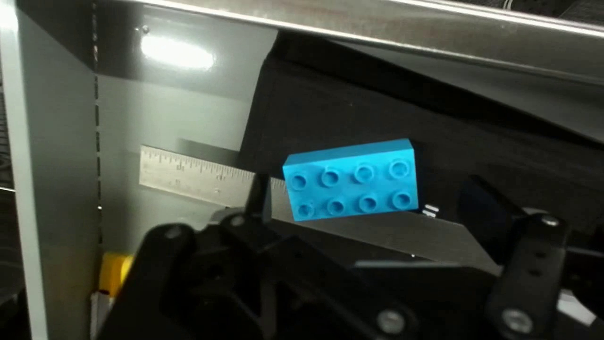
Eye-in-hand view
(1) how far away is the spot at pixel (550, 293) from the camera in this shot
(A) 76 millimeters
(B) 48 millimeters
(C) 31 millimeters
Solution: A
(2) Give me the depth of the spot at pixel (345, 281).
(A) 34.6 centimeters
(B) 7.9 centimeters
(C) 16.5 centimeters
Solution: B
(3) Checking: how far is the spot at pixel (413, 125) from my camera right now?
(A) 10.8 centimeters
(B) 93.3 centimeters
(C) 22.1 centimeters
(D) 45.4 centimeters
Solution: C
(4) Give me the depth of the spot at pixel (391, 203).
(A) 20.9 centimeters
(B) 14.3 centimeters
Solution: A
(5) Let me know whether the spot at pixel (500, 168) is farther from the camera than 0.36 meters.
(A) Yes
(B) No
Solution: B
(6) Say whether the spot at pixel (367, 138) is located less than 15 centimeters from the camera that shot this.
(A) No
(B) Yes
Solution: A
